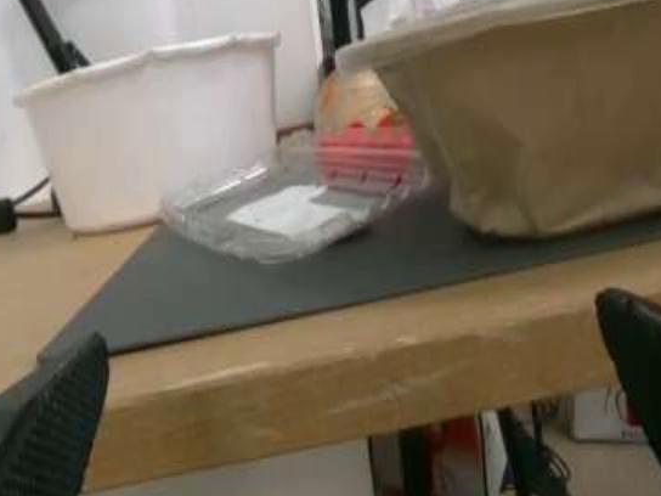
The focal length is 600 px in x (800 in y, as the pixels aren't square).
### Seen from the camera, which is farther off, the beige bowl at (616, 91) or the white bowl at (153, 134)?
the white bowl

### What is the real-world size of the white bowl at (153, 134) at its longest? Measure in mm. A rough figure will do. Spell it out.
one hundred eighty-nine millimetres

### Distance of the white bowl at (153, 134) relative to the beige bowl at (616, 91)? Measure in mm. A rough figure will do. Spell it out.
three hundred twenty-five millimetres

